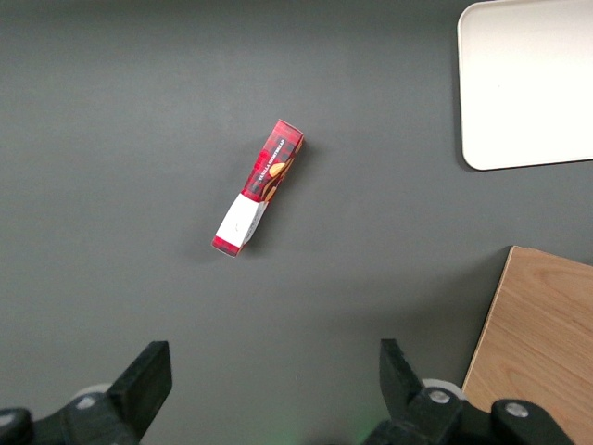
What is the vertical displacement of the plaid box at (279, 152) from the gripper axis in the gripper's own frame (metres)? Reply in plain English.
=> Should be 0.099 metres up.
Measured only along the gripper's pointing direction, how far away from the fingertips is the plaid box (metres)? Reply in plain English.
=> Around 0.377 metres forward.
